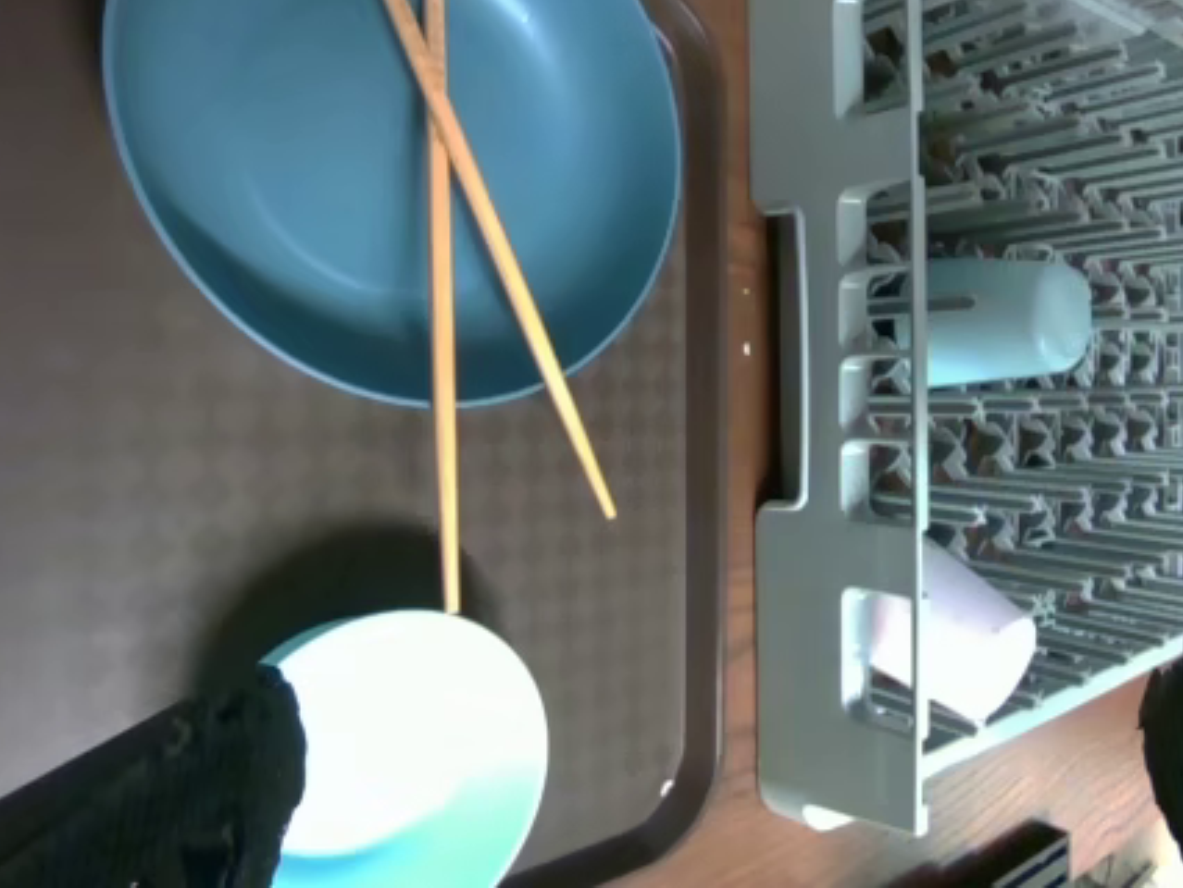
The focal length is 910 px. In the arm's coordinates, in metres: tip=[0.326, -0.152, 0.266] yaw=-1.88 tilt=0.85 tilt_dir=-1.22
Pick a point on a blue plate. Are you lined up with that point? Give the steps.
Blue plate: pixel (262, 98)
Where the gripper would land, going straight down: (171, 500)
Gap right in the picture ~ 0.024 m
Gap up in the picture ~ 0.139 m
Picture right, in the arm's axes = (cos(yaw), sin(yaw)) = (cos(-1.88), sin(-1.88)) = (-0.304, -0.953)
Picture up, in the arm's axes = (-sin(yaw), cos(yaw)) = (0.953, -0.304)
Move = gap right * picture right + gap up * picture up = 0.024 * (-0.304, -0.953) + 0.139 * (0.953, -0.304) = (0.125, -0.065) m
Goal = tip + move = (0.326, -0.152) + (0.125, -0.065) = (0.451, -0.217) m
Distance to move = sqrt(0.125**2 + (-0.065)**2) = 0.141 m
Lined up (within 0.02 m)? 0.141 >= 0.02, so no
